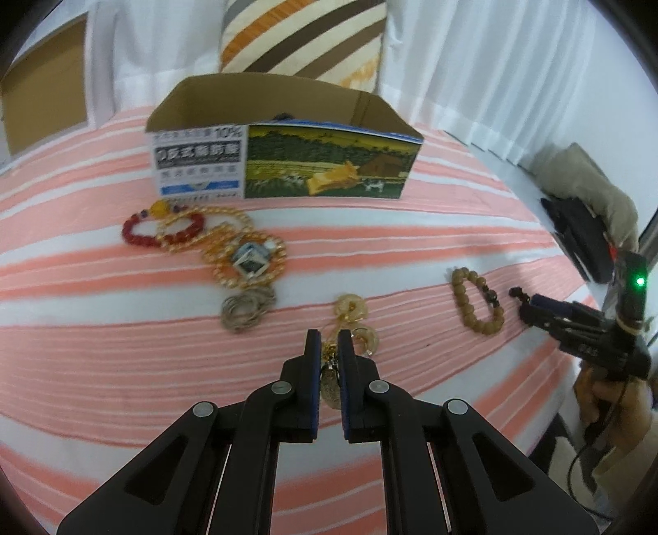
(1) Which one's nearer, pixel (493, 189) or the open cardboard box at (284, 144)?
Solution: open cardboard box at (284, 144)
(2) Q: distance between the open cardboard box at (284, 144) and pixel (254, 421) in centimetres? Just the number.
Solution: 20.2
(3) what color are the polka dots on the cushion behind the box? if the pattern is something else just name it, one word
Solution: Stripes
(4) Estimate how far from the lens pixel (317, 406) is. (in centimetres) Just the number.
Solution: 6.9
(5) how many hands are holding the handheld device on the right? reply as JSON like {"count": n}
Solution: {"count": 1}
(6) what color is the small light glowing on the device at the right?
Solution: The light is green.
